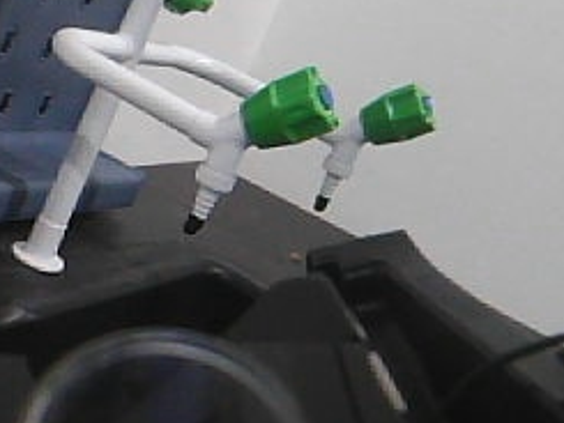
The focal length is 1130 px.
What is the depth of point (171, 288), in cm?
99.4
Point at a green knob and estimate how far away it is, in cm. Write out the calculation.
Location: (288, 109)
Opposite edges: (247, 128), (330, 94)
Span in the image = √((330 - 247)² + (128 - 94)²) = 90 px
Actual span ≈ 5.4 cm
Depth = focal length × actual span / span in the image = 1130 × 5.4 / 90 = 67.8 cm
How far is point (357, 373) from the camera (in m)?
0.109
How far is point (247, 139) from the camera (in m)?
0.685
